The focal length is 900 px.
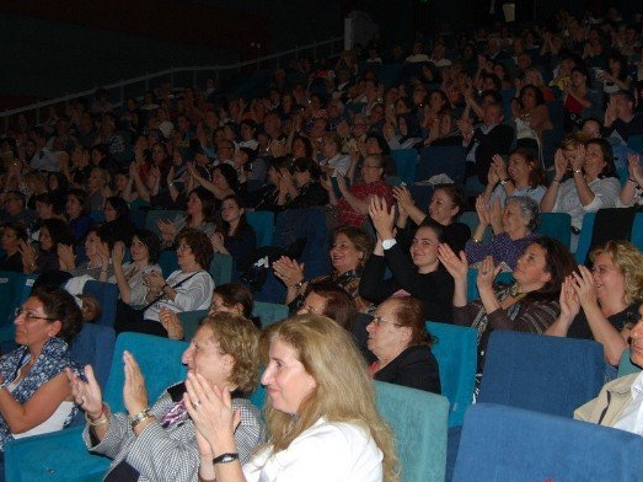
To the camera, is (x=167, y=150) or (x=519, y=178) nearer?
(x=519, y=178)

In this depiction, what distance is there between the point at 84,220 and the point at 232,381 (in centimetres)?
437

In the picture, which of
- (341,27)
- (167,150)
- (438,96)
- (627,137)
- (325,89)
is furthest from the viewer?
(341,27)

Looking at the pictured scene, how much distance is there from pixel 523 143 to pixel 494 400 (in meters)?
3.60

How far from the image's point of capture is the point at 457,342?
2.84 metres

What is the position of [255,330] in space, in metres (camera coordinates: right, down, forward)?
(-0.18, 0.24, 2.44)

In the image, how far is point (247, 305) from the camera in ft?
10.7

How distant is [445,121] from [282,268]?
2.84 metres

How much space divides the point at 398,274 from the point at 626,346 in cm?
123

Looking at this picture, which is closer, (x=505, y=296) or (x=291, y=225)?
(x=505, y=296)

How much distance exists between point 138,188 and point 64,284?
2.44m

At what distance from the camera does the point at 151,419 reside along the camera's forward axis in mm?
2297

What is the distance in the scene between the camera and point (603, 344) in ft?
8.57

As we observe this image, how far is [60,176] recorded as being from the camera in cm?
784

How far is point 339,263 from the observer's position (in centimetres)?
411

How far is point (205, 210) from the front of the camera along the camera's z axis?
5.41 meters

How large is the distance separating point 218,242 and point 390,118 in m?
2.66

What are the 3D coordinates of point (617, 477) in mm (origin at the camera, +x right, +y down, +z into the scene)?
(554, 442, 1680)

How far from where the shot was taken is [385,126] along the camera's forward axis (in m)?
7.27

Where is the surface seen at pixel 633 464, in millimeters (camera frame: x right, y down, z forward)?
(584, 416, 1678)

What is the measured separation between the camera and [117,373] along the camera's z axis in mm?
3086

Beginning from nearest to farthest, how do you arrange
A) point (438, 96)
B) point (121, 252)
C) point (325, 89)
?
point (121, 252), point (438, 96), point (325, 89)

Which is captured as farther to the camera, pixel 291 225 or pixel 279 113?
pixel 279 113
